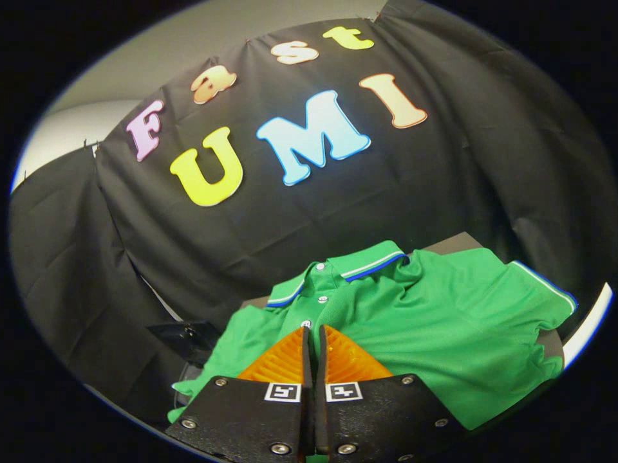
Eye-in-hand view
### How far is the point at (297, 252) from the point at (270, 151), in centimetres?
45.7 cm.

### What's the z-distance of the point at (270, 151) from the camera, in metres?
0.730 m.

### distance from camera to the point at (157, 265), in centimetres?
78.8 cm.

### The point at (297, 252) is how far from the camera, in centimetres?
81.7 cm.

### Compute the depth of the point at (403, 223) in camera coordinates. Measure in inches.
29.2 in.

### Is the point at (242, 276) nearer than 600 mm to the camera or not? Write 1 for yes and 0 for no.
0

